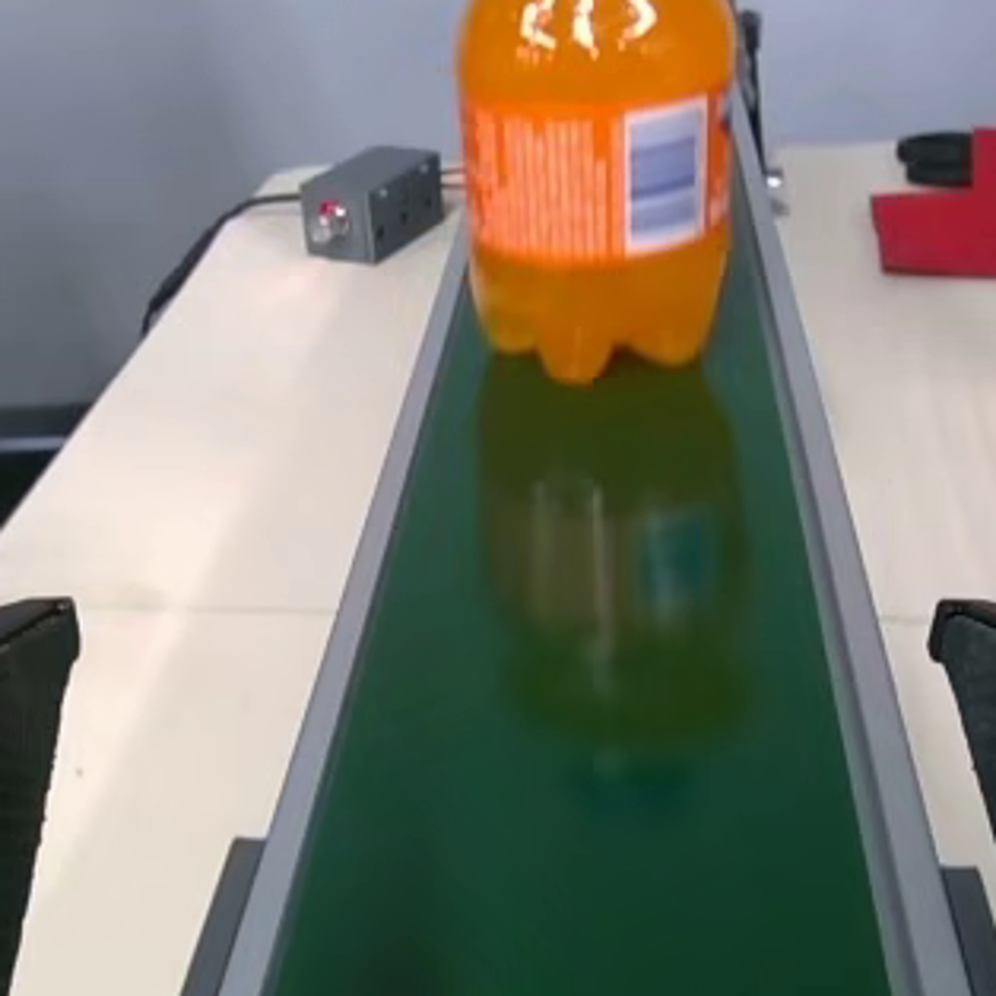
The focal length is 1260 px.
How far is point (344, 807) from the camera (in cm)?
19.2
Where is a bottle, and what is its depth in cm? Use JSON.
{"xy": [588, 71], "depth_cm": 26.9}
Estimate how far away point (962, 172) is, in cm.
55.2
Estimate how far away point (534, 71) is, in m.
0.27
